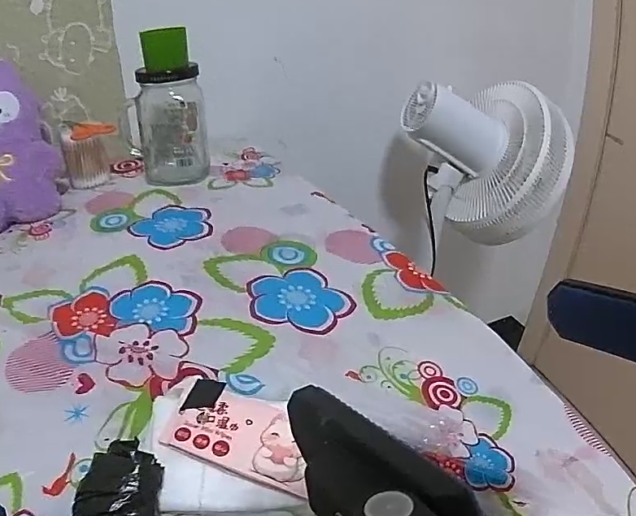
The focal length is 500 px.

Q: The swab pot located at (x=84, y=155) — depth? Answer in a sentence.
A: The range from the camera to the swab pot located at (x=84, y=155) is 55.8 centimeters.
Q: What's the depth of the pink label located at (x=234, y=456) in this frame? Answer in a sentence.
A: The camera is separated from the pink label located at (x=234, y=456) by 22.8 centimeters.
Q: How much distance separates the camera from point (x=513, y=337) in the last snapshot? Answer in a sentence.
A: The photo places point (x=513, y=337) in the last snapshot at a depth of 148.8 centimeters.
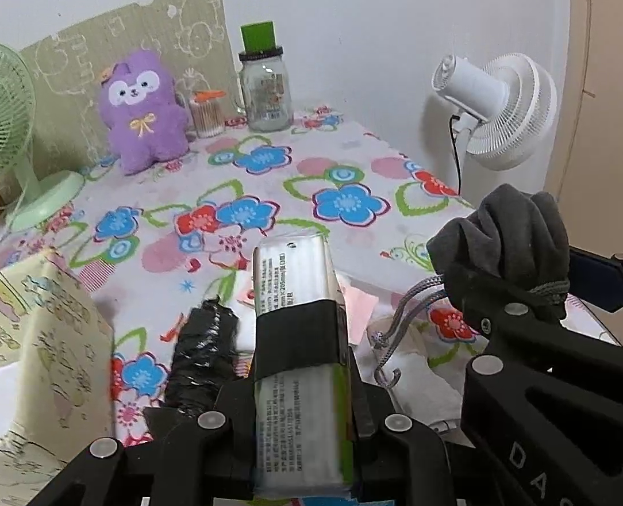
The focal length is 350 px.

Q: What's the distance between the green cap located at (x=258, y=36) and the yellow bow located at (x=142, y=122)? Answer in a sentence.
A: The segment joining the green cap located at (x=258, y=36) and the yellow bow located at (x=142, y=122) has a length of 22.8 centimeters.
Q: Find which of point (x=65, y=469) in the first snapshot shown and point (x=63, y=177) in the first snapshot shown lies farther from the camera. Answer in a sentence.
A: Of point (x=65, y=469) in the first snapshot shown and point (x=63, y=177) in the first snapshot shown, the one with the larger depth is point (x=63, y=177) in the first snapshot shown.
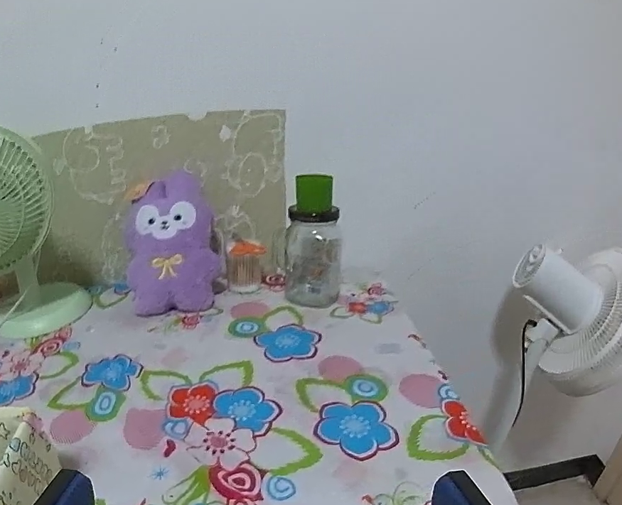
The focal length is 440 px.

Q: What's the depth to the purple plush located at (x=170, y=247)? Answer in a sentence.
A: The range from the camera to the purple plush located at (x=170, y=247) is 61.0 centimeters.
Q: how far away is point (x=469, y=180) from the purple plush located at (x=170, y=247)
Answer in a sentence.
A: Going straight from the purple plush located at (x=170, y=247) to point (x=469, y=180) covers 53.4 centimeters.
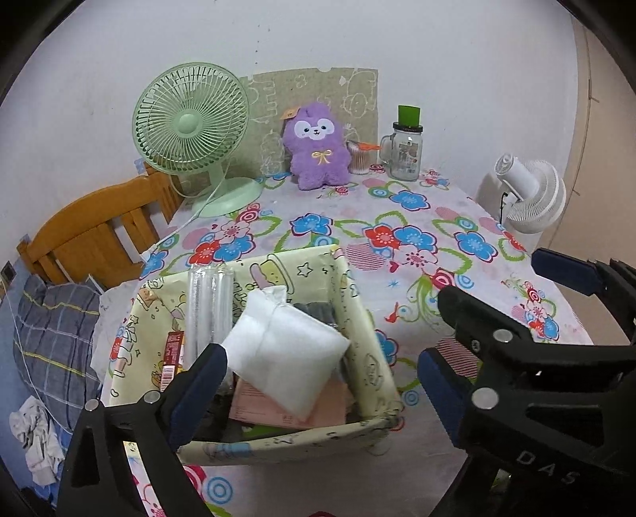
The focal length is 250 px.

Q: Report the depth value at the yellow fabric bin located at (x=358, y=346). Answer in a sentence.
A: The z-distance from the camera to the yellow fabric bin located at (x=358, y=346) is 16.4 centimeters.
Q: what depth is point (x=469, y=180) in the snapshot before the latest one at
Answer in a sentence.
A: Seen from the camera, point (x=469, y=180) in the snapshot before the latest one lies at a depth of 77.1 centimeters.
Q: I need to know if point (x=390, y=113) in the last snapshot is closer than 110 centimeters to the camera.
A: Yes
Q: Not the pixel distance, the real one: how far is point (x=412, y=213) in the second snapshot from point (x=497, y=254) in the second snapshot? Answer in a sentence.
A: Taking depth into account, point (x=412, y=213) in the second snapshot and point (x=497, y=254) in the second snapshot are 24.8 centimeters apart.
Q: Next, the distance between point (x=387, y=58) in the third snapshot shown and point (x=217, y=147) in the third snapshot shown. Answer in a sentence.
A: From point (x=387, y=58) in the third snapshot shown to point (x=217, y=147) in the third snapshot shown it is 32.0 centimeters.
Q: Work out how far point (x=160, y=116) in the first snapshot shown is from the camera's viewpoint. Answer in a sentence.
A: In camera coordinates, point (x=160, y=116) in the first snapshot shown has a depth of 53.7 centimeters.
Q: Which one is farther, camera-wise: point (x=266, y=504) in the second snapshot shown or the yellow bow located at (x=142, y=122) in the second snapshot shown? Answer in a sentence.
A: Of point (x=266, y=504) in the second snapshot shown and the yellow bow located at (x=142, y=122) in the second snapshot shown, the one sitting further away is the yellow bow located at (x=142, y=122) in the second snapshot shown.
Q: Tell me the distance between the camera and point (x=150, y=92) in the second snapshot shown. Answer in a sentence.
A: The z-distance from the camera to point (x=150, y=92) in the second snapshot shown is 49.5 centimeters.
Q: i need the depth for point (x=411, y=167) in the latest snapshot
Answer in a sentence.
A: Point (x=411, y=167) in the latest snapshot sits 51.4 centimeters from the camera.
